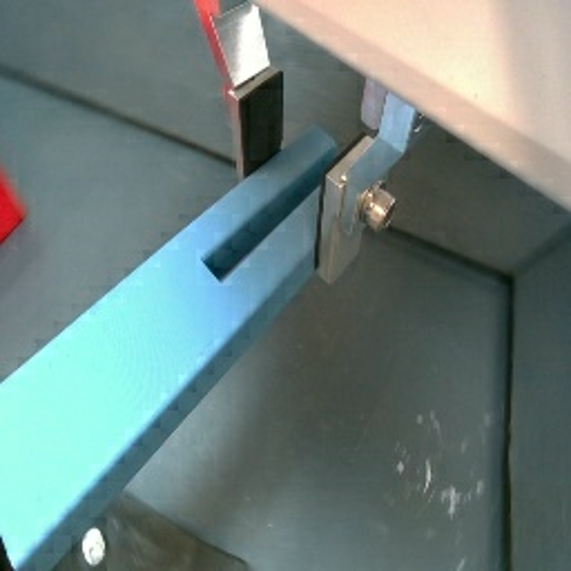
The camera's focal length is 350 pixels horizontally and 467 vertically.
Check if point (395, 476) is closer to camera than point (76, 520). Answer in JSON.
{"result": false}

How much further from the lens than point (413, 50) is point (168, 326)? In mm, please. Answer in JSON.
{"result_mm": 43}

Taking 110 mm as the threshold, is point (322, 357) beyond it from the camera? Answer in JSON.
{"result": true}

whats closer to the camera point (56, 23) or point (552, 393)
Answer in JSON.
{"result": "point (552, 393)"}

